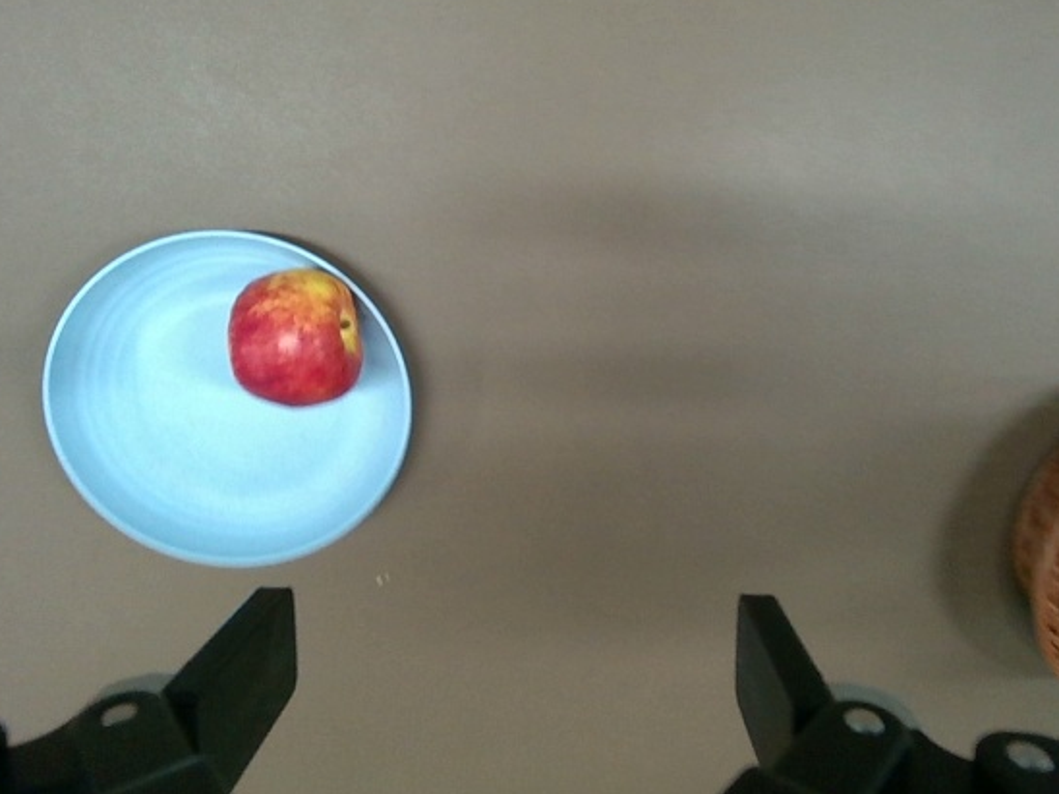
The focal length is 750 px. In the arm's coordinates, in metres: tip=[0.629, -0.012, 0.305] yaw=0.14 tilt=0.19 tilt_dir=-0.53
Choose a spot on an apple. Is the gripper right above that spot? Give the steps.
Apple: at (294, 335)
Where the gripper would land: (471, 354)
Error right in the image ≈ -0.088 m
Error up in the image ≈ 0.031 m
Image right, in the arm's axes = (cos(yaw), sin(yaw)) = (cos(0.14), sin(0.14)) = (0.990, 0.140)
Image up, in the arm's axes = (-sin(yaw), cos(yaw)) = (-0.140, 0.990)
Move = error right × image right + error up × image up = -0.088 × (0.990, 0.140) + 0.031 × (-0.140, 0.990) = (-0.091, 0.018) m
Target = tip + move = (0.629, -0.012) + (-0.091, 0.018) = (0.538, 0.006) m
Distance to move = √((-0.091)² + 0.018²) = 0.093 m
Lined up (within 0.02 m)? 0.093 ≥ 0.02, so no
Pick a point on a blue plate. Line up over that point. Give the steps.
Blue plate: at (207, 472)
Where the gripper would land: (471, 354)
Error right in the image ≈ -0.161 m
Error up in the image ≈ -0.063 m
Image right, in the arm's axes = (cos(yaw), sin(yaw)) = (cos(0.14), sin(0.14)) = (0.990, 0.140)
Image up, in the arm's axes = (-sin(yaw), cos(yaw)) = (-0.140, 0.990)
Move = error right × image right + error up × image up = -0.161 × (0.990, 0.140) + (-0.063) × (-0.140, 0.990) = (-0.151, -0.085) m
Target = tip + move = (0.629, -0.012) + (-0.151, -0.085) = (0.478, -0.097) m
Distance to move = √((-0.151)² + (-0.085)²) = 0.173 m
Already lined up (within 0.02 m)? 0.173 ≥ 0.02, so no
